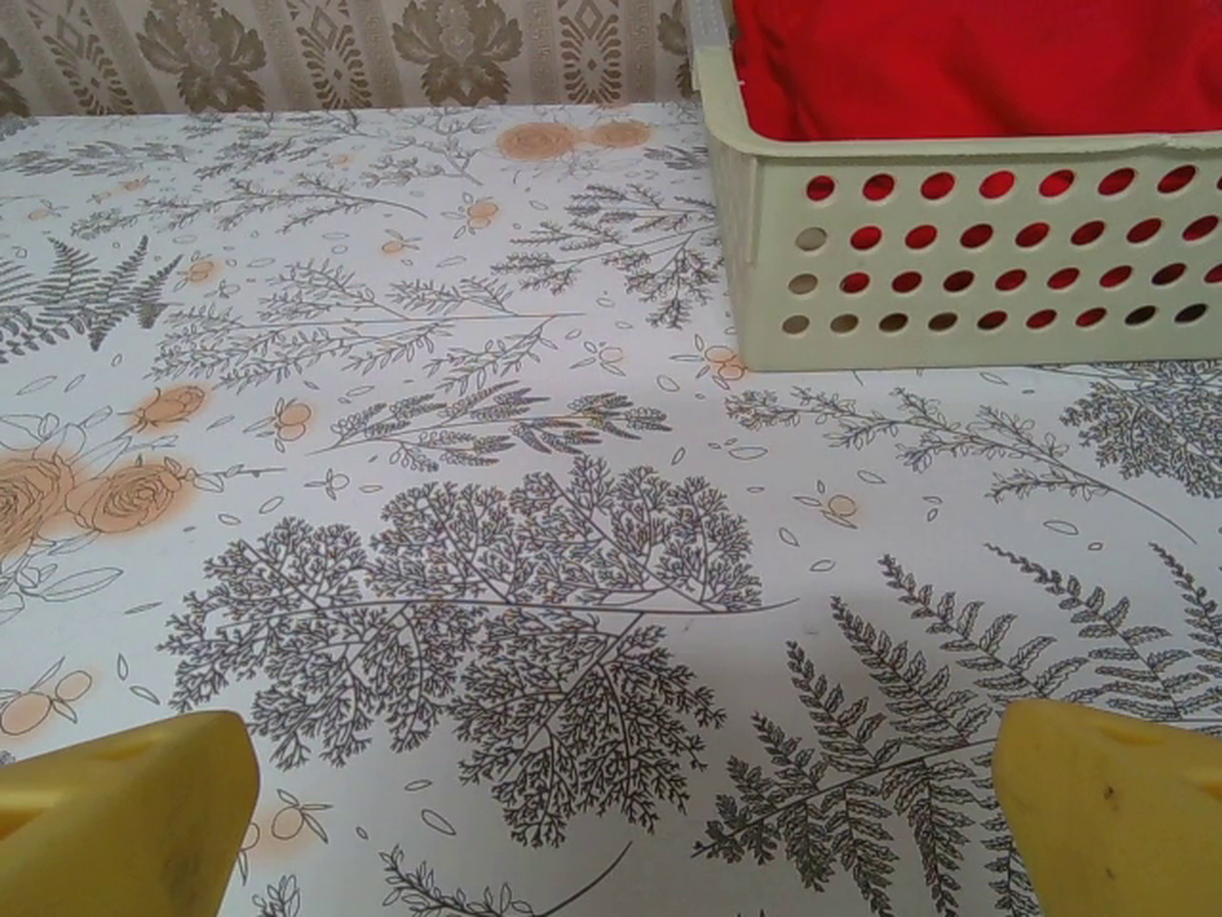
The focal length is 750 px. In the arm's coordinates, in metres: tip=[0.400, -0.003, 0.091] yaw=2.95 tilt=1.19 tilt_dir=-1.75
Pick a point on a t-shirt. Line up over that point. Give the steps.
T-shirt: at (955, 65)
Going straight down, the gripper lands at: (641, 895)
Error right in the image: about 0.117 m
Error up in the image: about 0.228 m
Image right, in the arm's axes = (cos(yaw), sin(yaw)) = (cos(2.95), sin(2.95)) = (-0.982, 0.190)
Image up, in the arm's axes = (-sin(yaw), cos(yaw)) = (-0.190, -0.982)
Move = error right * image right + error up * image up = 0.117 * (-0.982, 0.190) + 0.228 * (-0.190, -0.982) = (-0.158, -0.202) m
New position = tip + move = (0.400, -0.003) + (-0.158, -0.202) = (0.242, -0.205) m
Length of the move = sqrt((-0.158)^2 + (-0.202)^2) = 0.256 m
Lined up before moving (within 0.02 m)? 0.256 >= 0.02, so no
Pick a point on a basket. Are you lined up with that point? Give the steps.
Basket: at (955, 325)
Going straight down, the gripper lands at: (641, 895)
Error right in the image: about 0.103 m
Error up in the image: about 0.149 m
Image right, in the arm's axes = (cos(yaw), sin(yaw)) = (cos(2.95), sin(2.95)) = (-0.982, 0.190)
Image up, in the arm's axes = (-sin(yaw), cos(yaw)) = (-0.190, -0.982)
Move = error right * image right + error up * image up = 0.103 * (-0.982, 0.190) + 0.149 * (-0.190, -0.982) = (-0.129, -0.127) m
New position = tip + move = (0.400, -0.003) + (-0.129, -0.127) = (0.271, -0.130) m
Length of the move = sqrt((-0.129)^2 + (-0.127)^2) = 0.181 m
Lined up (within 0.02 m)? 0.181 >= 0.02, so no
